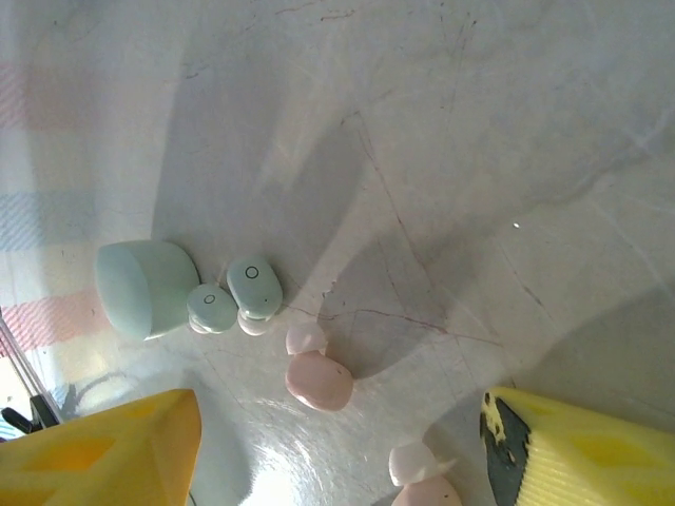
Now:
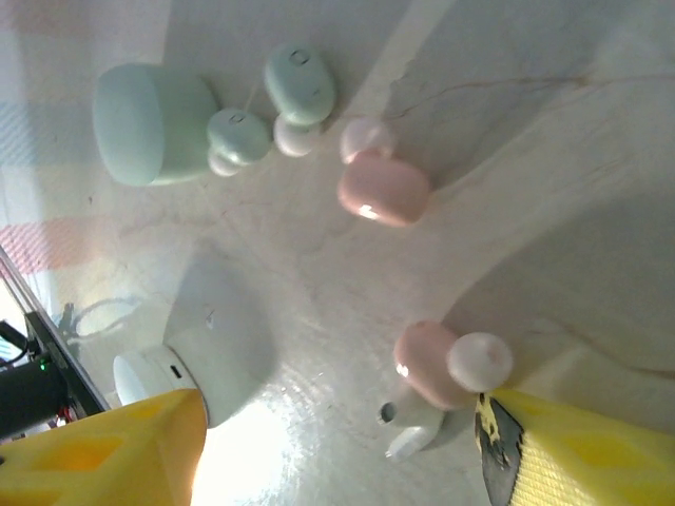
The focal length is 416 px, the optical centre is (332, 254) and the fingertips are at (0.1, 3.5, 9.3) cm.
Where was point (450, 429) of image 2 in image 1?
out of view
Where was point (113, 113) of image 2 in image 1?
[110, 283]
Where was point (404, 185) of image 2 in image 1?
[332, 383]
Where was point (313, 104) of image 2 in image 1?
[264, 306]
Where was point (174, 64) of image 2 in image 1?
[160, 232]
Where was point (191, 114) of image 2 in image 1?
[173, 283]
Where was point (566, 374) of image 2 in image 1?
out of view
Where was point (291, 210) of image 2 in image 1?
[257, 365]
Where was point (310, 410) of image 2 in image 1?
out of view
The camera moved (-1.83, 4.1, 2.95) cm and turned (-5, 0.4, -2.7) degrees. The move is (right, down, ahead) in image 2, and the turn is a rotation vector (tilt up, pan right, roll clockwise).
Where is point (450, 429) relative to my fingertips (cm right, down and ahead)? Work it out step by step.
Match in image 1: out of view, so can't triangulate
Estimated depth ≈ 10.7 cm
Right of the camera = (x − centre x) × depth ÷ focal length = (450 − 332) × 10.7 ÷ 416 = 3.0 cm
Down from the camera = (y − centre y) × depth ÷ focal length = (429 − 254) × 10.7 ÷ 416 = 4.5 cm
Offset = (right, down, depth) − fingertips = (3.0, 4.5, 10.7) − (0.1, 3.5, 9.3) = (2.9, 1.0, 1.4) cm
Would closing now pinch that exact spot? maybe
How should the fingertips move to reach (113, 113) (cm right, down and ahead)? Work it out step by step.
Match in image 1: (110, 283)
Lens distortion: small
Without the rotation = (110, 283) rotated by (5, -0.4, 2.7) degrees = (106, 236)
Shift in y = 236 − 113 = 123 px
Pixels from centre = 236 − 254 = -18 px
Depth = (focal length × move down − pixels from centre × move ahead) ÷ shift = (416 × 4.1 − (-18) × 2.95) ÷ 123 = (1705.6 − (-53.1)) ÷ 123 = 1758.7 ÷ 123 = 14.3 cm
Right of the camera = (x − centre x) × depth ÷ focal length = (113 − 332) × 14.3 ÷ 416 = -7.5 cm
Down from the camera = (y − centre y) × depth ÷ focal length = (113 − 254) × 14.3 ÷ 416 = -4.8 cm
Offset = (right, down, depth) − fingertips = (-7.5, -4.8, 14.3) − (0.1, 3.5, 9.3) = (-7.6, -8.3, 5.0) cm
Would closing now pinch that exact spot? no
